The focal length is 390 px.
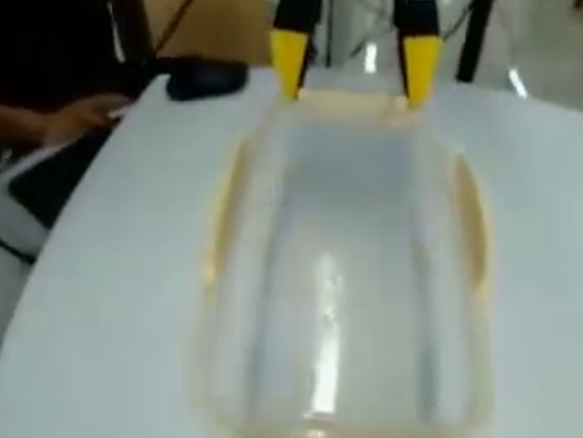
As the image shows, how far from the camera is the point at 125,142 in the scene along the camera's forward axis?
1.275ft

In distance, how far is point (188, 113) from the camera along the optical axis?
41.1 cm

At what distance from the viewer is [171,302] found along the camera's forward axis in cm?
25.3

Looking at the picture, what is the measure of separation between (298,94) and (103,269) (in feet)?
0.634

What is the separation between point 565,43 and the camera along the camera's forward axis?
259.8 cm

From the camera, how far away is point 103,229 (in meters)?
0.307

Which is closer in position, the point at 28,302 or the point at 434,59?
the point at 434,59

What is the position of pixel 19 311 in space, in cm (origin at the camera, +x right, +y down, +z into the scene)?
(-22.8, 6.4, 26.0)

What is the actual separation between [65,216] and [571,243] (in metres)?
0.446

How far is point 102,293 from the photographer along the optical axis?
26.3 centimetres

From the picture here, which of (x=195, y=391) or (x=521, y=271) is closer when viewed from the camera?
(x=195, y=391)

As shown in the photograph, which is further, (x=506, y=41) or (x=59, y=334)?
(x=506, y=41)

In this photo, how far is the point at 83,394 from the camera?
0.212 m

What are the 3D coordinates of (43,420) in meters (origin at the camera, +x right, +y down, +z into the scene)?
(-0.174, 0.125, 0.200)

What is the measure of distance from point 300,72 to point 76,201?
25.3cm

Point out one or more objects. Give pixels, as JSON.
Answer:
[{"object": "container", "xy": [337, 295]}, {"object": "dark shirt", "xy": [32, 13]}]

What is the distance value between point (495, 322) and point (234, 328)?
16.7 centimetres

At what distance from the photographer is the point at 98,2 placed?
58.1 cm
